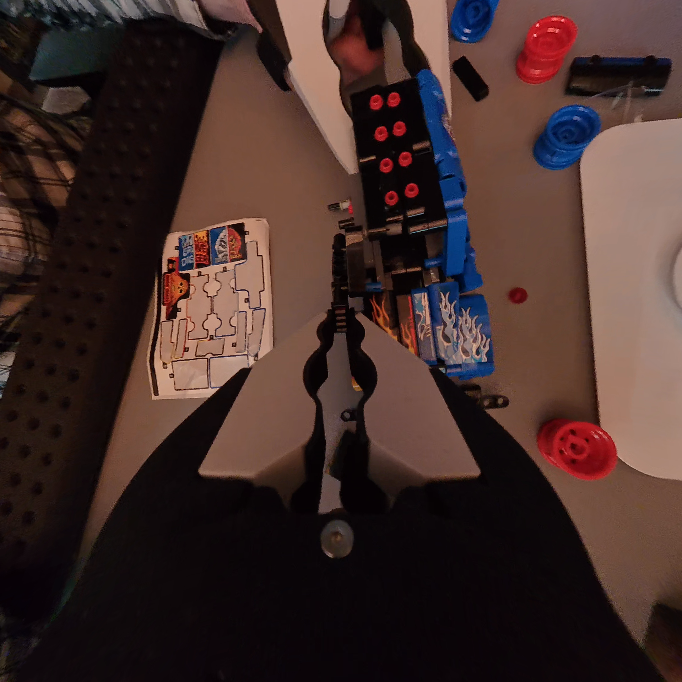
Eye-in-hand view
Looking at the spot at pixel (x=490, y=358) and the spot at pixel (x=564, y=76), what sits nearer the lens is the spot at pixel (x=490, y=358).
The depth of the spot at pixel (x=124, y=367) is 238 mm.
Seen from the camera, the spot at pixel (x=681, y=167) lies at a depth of 184 mm.
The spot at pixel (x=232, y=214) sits 246 mm from the camera.
